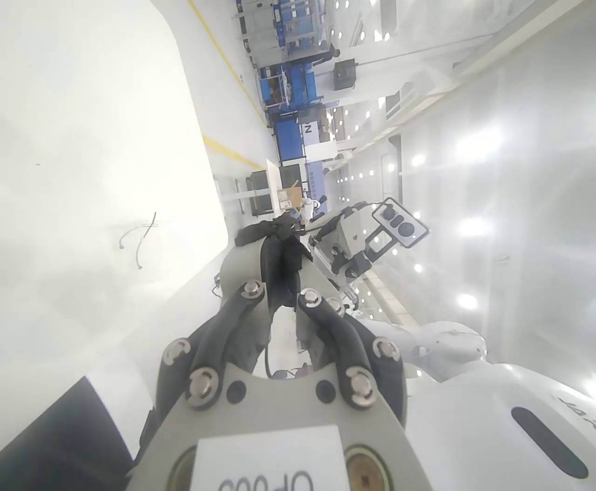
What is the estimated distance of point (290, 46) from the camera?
4.678 meters

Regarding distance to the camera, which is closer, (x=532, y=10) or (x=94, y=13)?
(x=94, y=13)

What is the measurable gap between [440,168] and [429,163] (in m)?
0.339

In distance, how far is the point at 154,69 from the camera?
0.431 m

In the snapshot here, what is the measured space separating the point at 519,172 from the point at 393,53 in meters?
3.692

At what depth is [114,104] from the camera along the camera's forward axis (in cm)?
32.5

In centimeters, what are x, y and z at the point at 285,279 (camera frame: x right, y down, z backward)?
(-0.1, 2.0, -11.6)

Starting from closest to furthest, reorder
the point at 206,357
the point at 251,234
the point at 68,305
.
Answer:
the point at 206,357
the point at 251,234
the point at 68,305

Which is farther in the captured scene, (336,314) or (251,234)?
(251,234)

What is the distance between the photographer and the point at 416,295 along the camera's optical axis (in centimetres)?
540.9

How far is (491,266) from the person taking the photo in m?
3.756

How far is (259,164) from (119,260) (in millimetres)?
4224

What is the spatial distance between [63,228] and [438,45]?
668.5 cm

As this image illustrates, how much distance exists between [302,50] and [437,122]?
345.9 cm

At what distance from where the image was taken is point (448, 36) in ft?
13.620

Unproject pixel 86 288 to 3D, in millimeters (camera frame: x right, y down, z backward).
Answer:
(-240, 53, -249)

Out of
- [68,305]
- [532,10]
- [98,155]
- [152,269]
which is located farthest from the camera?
[532,10]

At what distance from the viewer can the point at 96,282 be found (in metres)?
0.261

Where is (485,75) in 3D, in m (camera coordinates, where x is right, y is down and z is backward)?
(3.561, -3.013, -3.711)

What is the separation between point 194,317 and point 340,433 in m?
1.744

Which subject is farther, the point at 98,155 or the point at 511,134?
the point at 511,134

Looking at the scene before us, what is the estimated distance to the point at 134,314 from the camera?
30.7 cm

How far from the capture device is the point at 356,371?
0.205 ft
